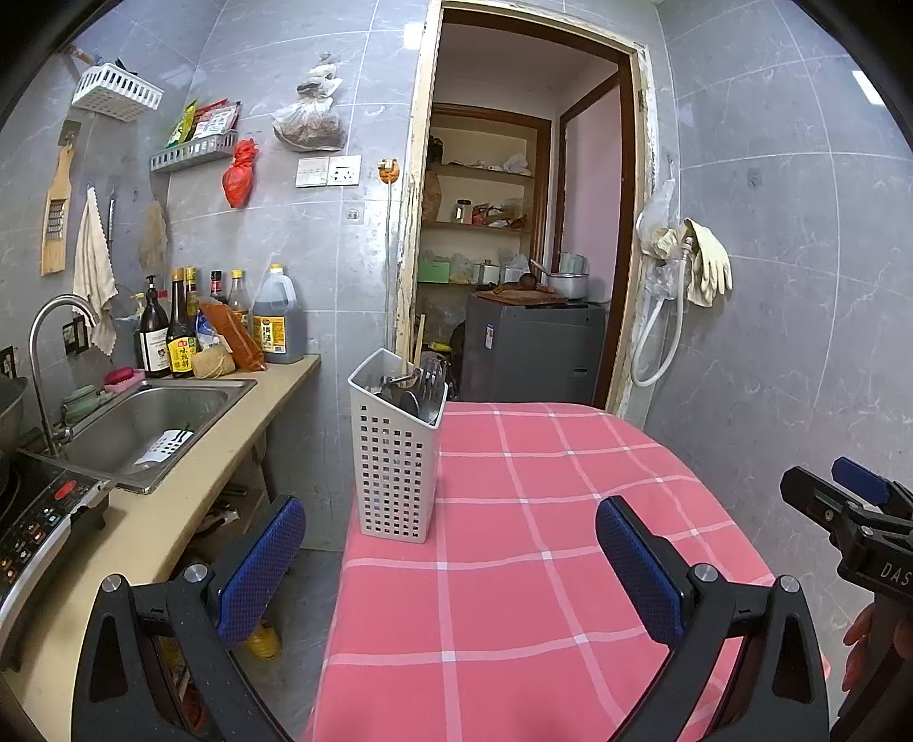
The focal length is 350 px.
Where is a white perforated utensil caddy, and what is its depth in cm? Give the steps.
Position in the image: (396, 451)
Edges: (353, 448), (438, 443)
Size in the image = √((438 - 353)² + (448 - 443)²) = 85 px
Real size ≈ 7.6 cm
Distance from the camera = focal length × real size / size in the image = 350 × 7.6 / 85 = 31.3 cm
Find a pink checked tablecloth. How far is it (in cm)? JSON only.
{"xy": [530, 571], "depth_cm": 29.8}
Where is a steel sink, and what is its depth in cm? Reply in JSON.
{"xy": [154, 422], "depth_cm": 61.3}
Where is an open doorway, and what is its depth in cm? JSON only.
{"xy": [525, 228], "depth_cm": 206.3}
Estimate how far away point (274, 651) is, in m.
0.699
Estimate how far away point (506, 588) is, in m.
0.277
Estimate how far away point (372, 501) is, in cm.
32.2
